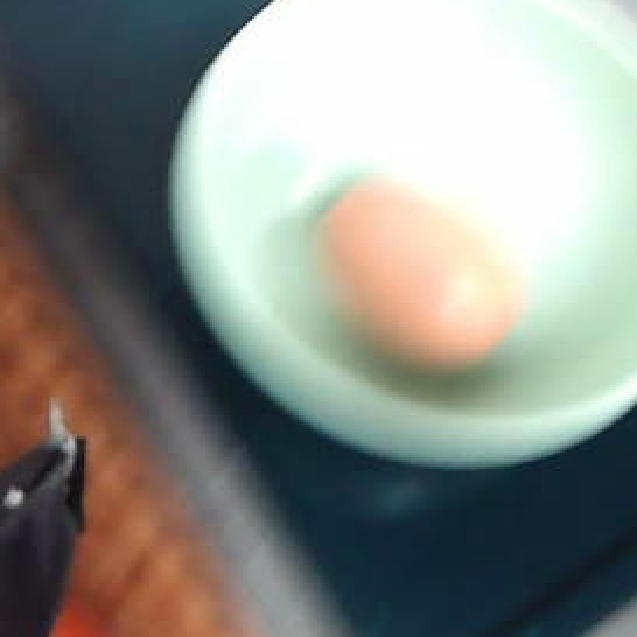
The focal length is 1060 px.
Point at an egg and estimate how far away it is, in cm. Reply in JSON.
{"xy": [425, 281], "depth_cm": 31.3}
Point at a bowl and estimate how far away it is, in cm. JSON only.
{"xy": [456, 71], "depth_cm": 31.9}
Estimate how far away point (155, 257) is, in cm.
30.7
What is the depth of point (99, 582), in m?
0.228
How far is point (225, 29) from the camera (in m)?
0.338
